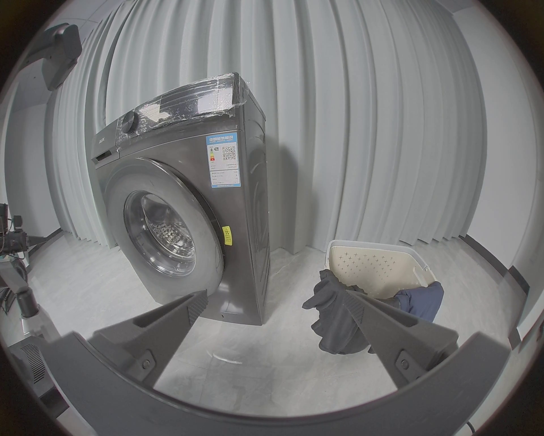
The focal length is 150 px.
1. Quick one: depth of point x=363, y=121? Measure in centimeters.
64.6 centimeters.
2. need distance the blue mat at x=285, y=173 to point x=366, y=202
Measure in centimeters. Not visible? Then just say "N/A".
N/A
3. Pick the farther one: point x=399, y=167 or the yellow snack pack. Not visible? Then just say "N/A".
N/A
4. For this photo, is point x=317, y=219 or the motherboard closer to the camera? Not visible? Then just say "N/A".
N/A
